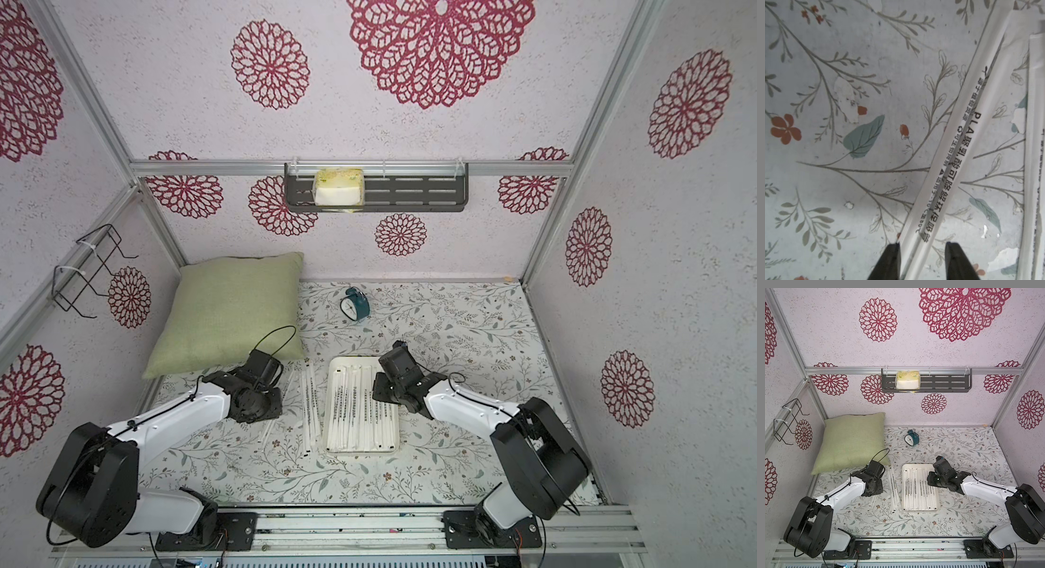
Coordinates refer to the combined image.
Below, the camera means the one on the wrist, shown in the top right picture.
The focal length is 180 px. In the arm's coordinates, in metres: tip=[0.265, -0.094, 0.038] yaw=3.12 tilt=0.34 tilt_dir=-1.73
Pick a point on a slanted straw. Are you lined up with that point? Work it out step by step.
Slanted straw: at (964, 150)
Going straight down, the gripper lands at: (925, 223)
Error right in the image ≈ 0.026 m
Error up in the image ≈ 0.047 m
Image right, in the arm's axes = (cos(yaw), sin(yaw)) = (cos(3.12), sin(3.12)) = (-1.000, 0.022)
Image up, in the arm's axes = (-sin(yaw), cos(yaw)) = (-0.022, -1.000)
Move = error right * image right + error up * image up = 0.026 * (-1.000, 0.022) + 0.047 * (-0.022, -1.000) = (-0.027, -0.046) m
New position = tip + move = (0.265, -0.094) + (-0.027, -0.046) = (0.238, -0.140) m
Distance to move = sqrt((-0.027)^2 + (-0.046)^2) = 0.053 m
Lined up (within 0.02 m)? 0.053 >= 0.02, so no
